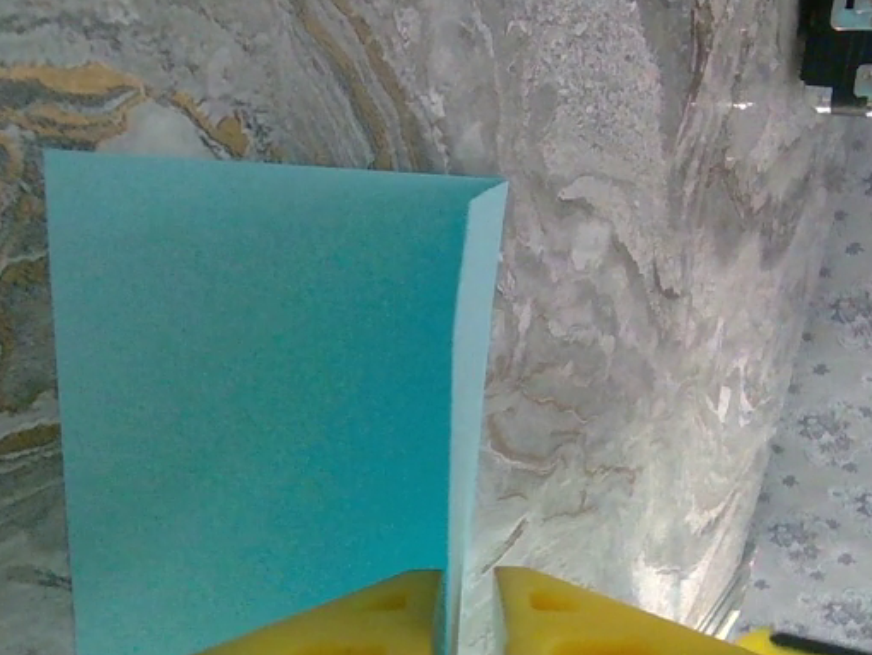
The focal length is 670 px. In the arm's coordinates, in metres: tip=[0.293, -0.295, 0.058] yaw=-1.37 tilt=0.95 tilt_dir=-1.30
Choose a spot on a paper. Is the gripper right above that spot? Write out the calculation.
Paper: pixel (274, 325)
Where the gripper would land: (312, 526)
Gap right in the image ≈ -0.001 m
Gap up in the image ≈ 0.035 m
Image right, in the arm's axes = (cos(yaw), sin(yaw)) = (cos(-1.37), sin(-1.37)) = (0.199, -0.980)
Image up, in the arm's axes = (-sin(yaw), cos(yaw)) = (0.980, 0.199)
Move = gap right · image right + gap up · image up = -0.001 · (0.199, -0.980) + 0.035 · (0.980, 0.199) = (0.034, 0.008) m
New position = tip + move = (0.293, -0.295) + (0.034, 0.008) = (0.327, -0.287) m
Distance to move = √(0.034² + 0.008²) = 0.035 m
Lined up (within 0.02 m)? 0.035 ≥ 0.02, so no
